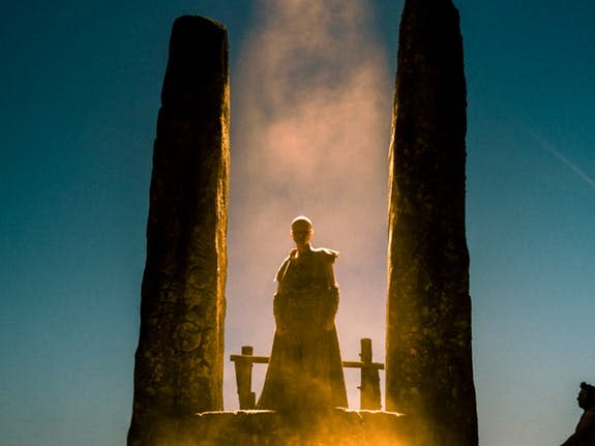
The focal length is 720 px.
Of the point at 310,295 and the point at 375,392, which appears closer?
the point at 310,295

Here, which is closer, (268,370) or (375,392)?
(268,370)

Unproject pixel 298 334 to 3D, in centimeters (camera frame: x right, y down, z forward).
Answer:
(1, 113, 729)

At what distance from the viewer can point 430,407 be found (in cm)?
674

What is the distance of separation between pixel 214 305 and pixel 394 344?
1819 mm

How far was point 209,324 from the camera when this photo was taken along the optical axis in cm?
703

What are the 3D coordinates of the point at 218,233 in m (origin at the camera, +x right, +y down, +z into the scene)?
(-0.81, 0.11, 7.44)

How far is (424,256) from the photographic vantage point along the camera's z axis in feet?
23.7

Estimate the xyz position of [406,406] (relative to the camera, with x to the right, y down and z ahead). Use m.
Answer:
(1.03, 1.73, 6.78)

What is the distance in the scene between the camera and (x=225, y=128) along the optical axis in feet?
25.9

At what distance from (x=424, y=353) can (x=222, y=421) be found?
202 cm

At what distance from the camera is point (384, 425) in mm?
6446

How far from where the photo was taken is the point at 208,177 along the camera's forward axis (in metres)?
7.41

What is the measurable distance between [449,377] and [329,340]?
49.4 inches

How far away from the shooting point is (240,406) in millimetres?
11326

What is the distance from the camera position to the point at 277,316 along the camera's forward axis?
741 centimetres

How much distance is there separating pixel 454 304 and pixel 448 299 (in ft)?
0.26

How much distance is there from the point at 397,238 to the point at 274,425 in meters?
2.32

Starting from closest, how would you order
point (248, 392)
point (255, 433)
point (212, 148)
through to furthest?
point (255, 433) < point (212, 148) < point (248, 392)

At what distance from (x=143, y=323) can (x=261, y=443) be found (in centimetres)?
173

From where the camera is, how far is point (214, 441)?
20.7 feet

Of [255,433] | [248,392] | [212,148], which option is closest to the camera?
[255,433]

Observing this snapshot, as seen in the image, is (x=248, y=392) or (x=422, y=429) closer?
(x=422, y=429)
